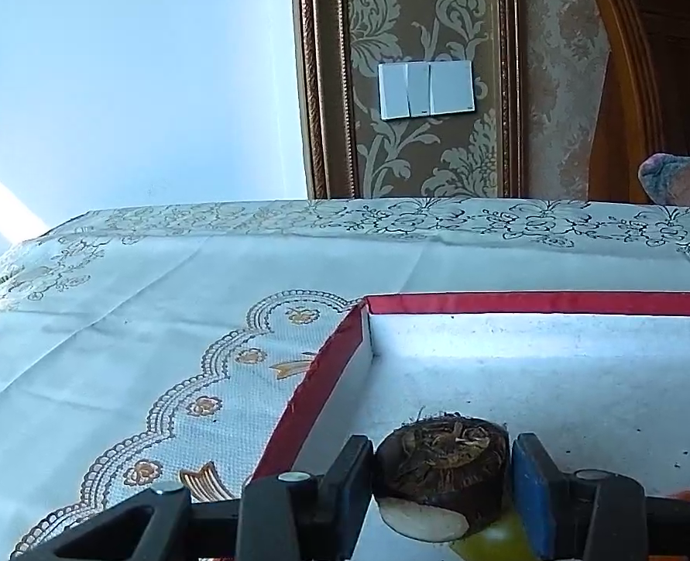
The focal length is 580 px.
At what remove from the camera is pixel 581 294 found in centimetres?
27.6

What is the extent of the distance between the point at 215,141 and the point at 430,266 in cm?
54.8

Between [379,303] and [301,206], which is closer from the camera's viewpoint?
[379,303]

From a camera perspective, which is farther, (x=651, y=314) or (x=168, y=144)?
(x=168, y=144)

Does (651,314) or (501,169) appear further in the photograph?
(501,169)

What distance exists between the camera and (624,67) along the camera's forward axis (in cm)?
101.4

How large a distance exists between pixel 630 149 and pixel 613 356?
0.949 m

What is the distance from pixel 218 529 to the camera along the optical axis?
3.74 inches

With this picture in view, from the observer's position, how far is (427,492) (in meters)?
0.130

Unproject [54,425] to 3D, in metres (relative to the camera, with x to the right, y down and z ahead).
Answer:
(-0.157, 0.073, 0.275)

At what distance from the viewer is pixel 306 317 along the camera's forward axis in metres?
0.368

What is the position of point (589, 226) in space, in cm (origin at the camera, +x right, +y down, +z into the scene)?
(21.6, -5.0, 48.2)

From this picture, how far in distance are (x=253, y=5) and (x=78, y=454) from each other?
2.380ft

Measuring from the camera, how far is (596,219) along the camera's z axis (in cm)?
50.0

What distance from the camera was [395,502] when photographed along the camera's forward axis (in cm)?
13.3

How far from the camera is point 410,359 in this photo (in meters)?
0.294

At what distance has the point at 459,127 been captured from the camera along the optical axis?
96.0 cm

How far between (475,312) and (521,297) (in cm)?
2.4

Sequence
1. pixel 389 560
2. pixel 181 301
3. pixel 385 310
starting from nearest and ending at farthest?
1. pixel 389 560
2. pixel 385 310
3. pixel 181 301

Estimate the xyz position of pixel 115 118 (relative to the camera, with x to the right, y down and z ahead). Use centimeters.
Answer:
(-34.7, -23.9, 79.4)

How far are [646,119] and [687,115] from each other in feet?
0.553

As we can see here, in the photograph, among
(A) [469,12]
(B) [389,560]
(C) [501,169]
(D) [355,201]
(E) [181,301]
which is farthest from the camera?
(C) [501,169]

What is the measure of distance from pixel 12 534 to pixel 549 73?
1.150 meters
